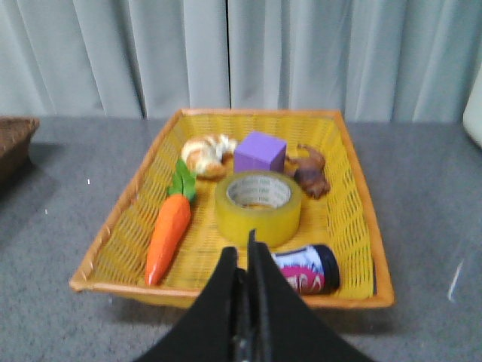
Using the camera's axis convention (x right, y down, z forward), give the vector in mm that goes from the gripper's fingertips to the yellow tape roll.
[47, 0, 390]

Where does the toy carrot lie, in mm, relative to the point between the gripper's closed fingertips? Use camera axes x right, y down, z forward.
[-82, 19, 347]

